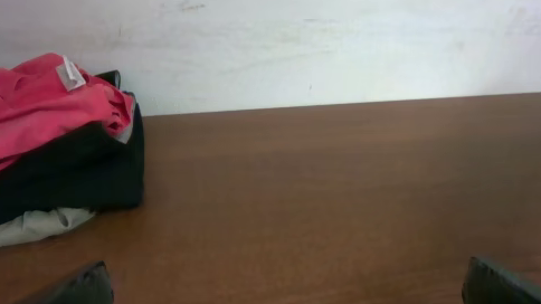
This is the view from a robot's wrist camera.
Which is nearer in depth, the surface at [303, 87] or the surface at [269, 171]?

the surface at [269, 171]

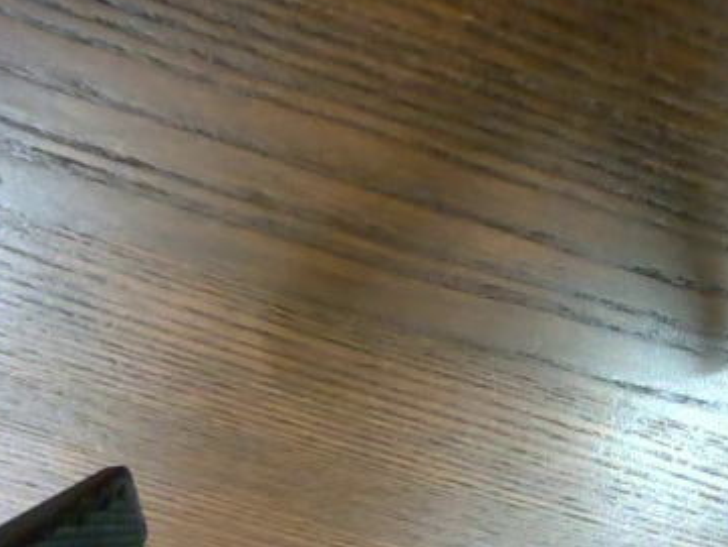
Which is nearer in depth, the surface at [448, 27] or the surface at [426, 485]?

the surface at [448, 27]

